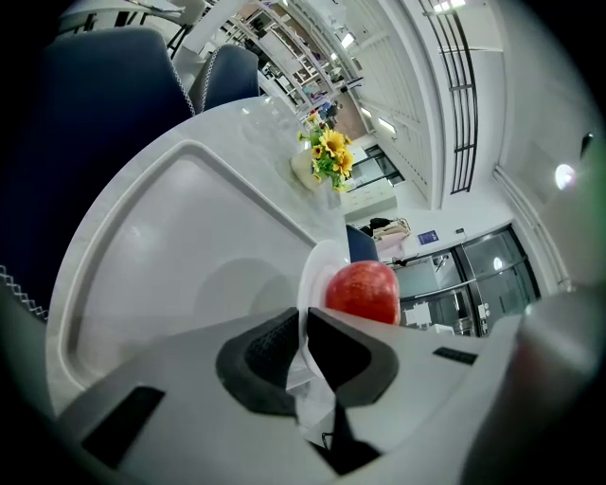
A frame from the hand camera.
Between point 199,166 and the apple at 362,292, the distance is 235 millimeters.
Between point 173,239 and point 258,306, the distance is 125 millimeters.
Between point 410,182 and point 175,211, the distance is 5084 millimeters.
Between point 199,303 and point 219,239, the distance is 74 millimeters.
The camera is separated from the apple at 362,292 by 120 millimeters.
